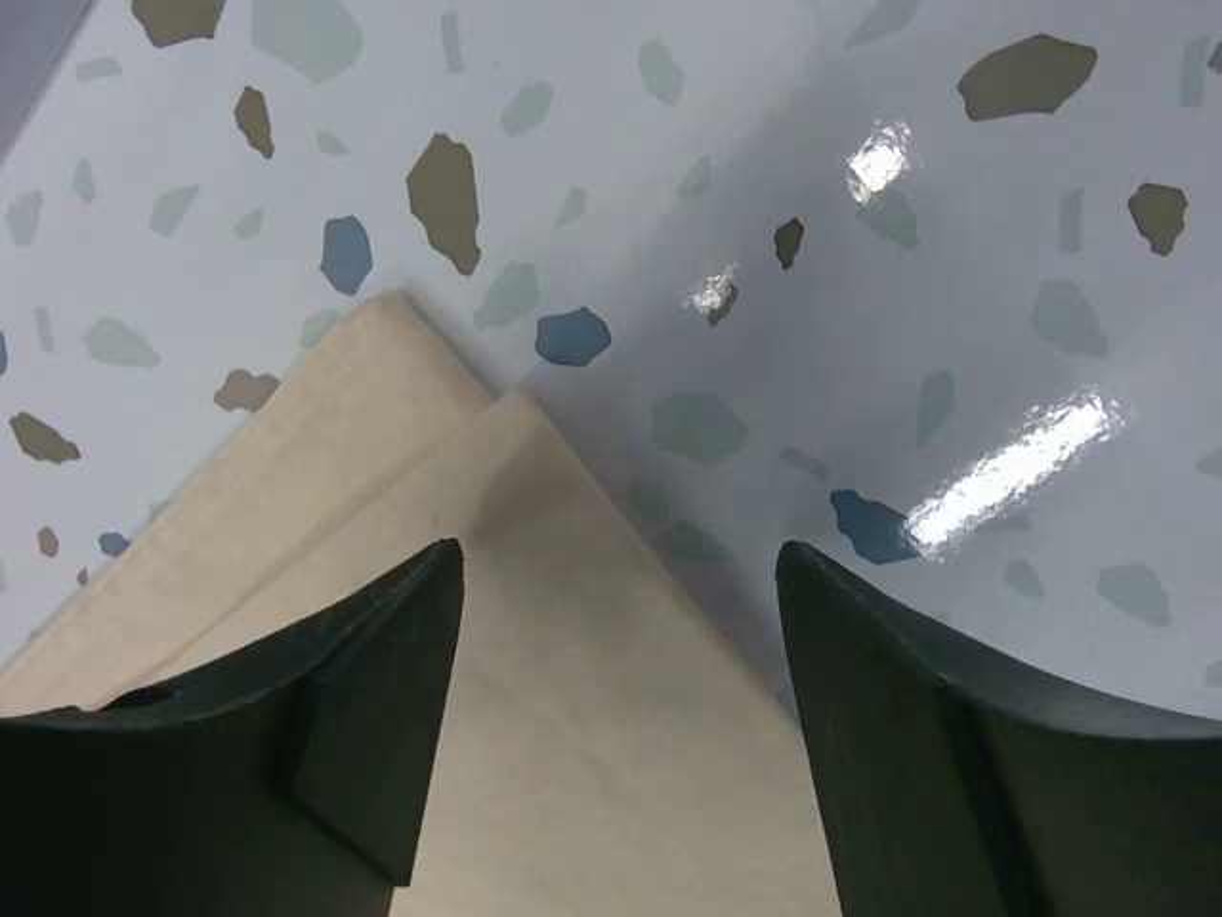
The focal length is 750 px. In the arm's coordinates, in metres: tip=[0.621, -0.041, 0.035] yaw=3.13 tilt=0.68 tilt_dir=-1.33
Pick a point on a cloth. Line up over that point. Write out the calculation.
Cloth: pixel (573, 726)
Where the gripper would land: (635, 535)
Offset right in the picture ≈ -0.016 m
Offset up in the picture ≈ -0.050 m
Picture right, in the arm's axes = (cos(yaw), sin(yaw)) = (cos(3.13), sin(3.13)) = (-1.000, 0.012)
Picture up, in the arm's axes = (-sin(yaw), cos(yaw)) = (-0.012, -1.000)
Move = offset right × picture right + offset up × picture up = -0.016 × (-1.000, 0.012) + (-0.050) × (-0.012, -1.000) = (0.017, 0.050) m
New position = tip + move = (0.621, -0.041) + (0.017, 0.050) = (0.638, 0.009) m
Distance to move = √(0.017² + 0.050²) = 0.053 m
Already lined up (within 0.02 m)? 0.053 ≥ 0.02, so no
